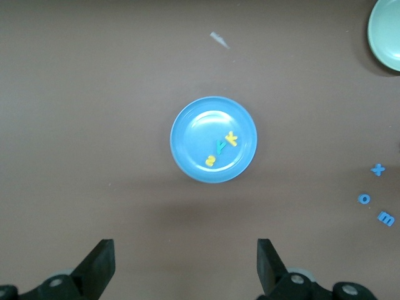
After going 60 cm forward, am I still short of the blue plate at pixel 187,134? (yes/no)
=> No.
